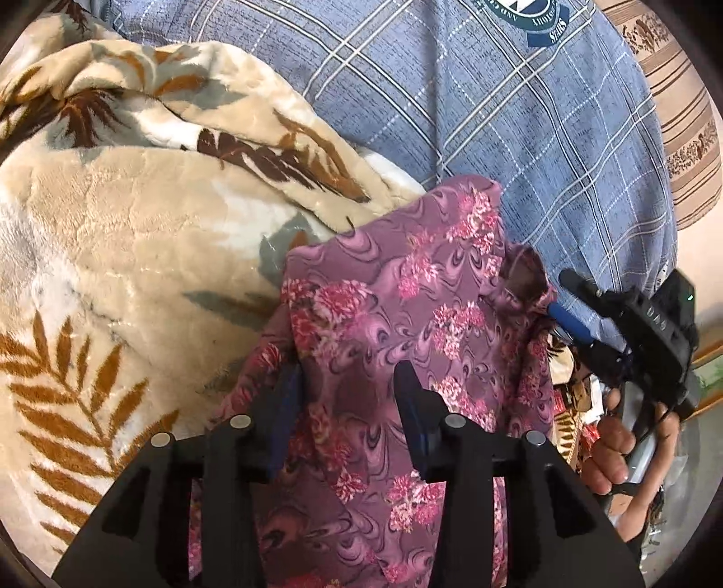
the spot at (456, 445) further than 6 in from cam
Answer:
no
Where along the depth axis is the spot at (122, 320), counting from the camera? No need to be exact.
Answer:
0.10 m, roughly.
